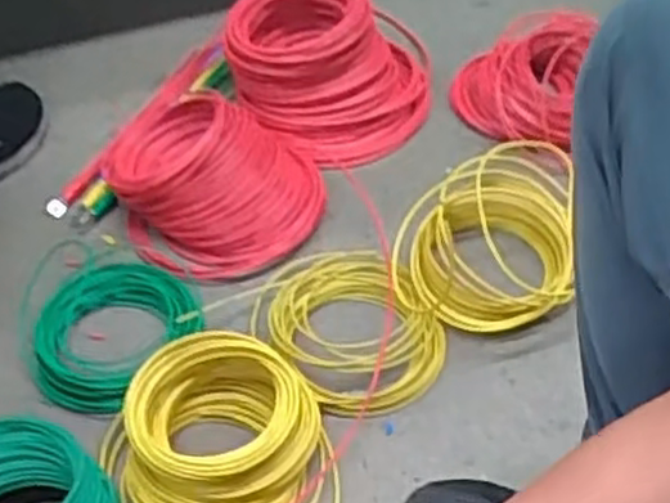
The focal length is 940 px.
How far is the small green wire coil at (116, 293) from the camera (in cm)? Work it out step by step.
Edge pixels: (43, 396), (168, 272)
Real size ≈ 19.0 cm
Size in the image = sqrt((168 - 43)^2 + (396 - 272)^2) = 176 px
Distance = focal length * real size / size in the image = 940 * 19.0 / 176 = 101.5 cm
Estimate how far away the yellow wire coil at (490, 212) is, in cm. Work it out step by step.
Edge pixels: (498, 144), (497, 336)
Real size ≈ 20.7 cm
Size in the image = sqrt((498 - 497)^2 + (336 - 144)^2) = 192 px
Distance = focal length * real size / size in the image = 940 * 20.7 / 192 = 101.3 cm
